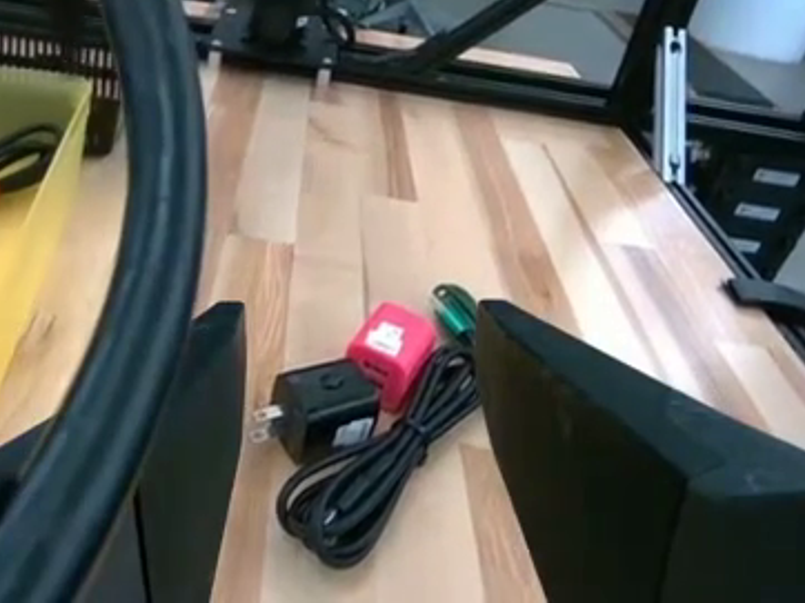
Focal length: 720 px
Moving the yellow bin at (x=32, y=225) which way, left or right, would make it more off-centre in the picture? left
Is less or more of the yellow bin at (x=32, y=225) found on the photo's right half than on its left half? less
